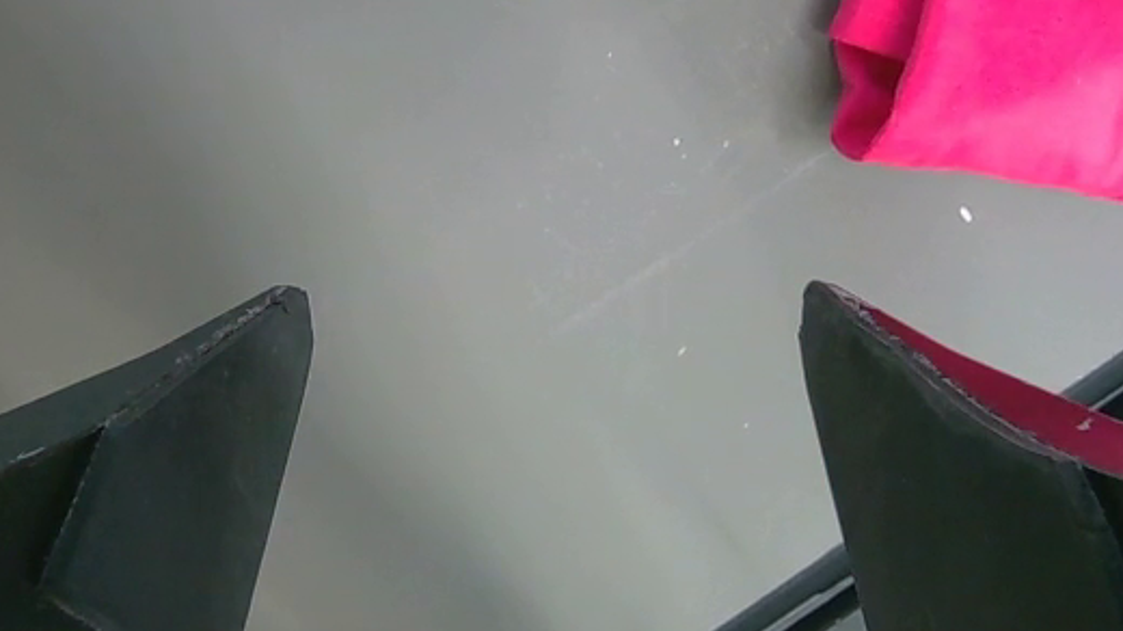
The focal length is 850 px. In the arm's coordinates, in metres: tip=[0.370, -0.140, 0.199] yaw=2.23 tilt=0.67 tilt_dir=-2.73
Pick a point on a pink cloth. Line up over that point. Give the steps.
Pink cloth: pixel (1022, 33)
Where the gripper would land: (470, 144)
Error right in the image ≈ 0.203 m
Error up in the image ≈ 0.040 m
Image right, in the arm's axes = (cos(yaw), sin(yaw)) = (cos(2.23), sin(2.23)) = (-0.612, 0.790)
Image up, in the arm's axes = (-sin(yaw), cos(yaw)) = (-0.790, -0.612)
Move = error right × image right + error up × image up = 0.203 × (-0.612, 0.790) + 0.040 × (-0.790, -0.612) = (-0.156, 0.136) m
New position = tip + move = (0.370, -0.140) + (-0.156, 0.136) = (0.214, -0.004) m
Distance to move = √((-0.156)² + 0.136²) = 0.207 m
Already lined up (within 0.02 m)? 0.207 ≥ 0.02, so no
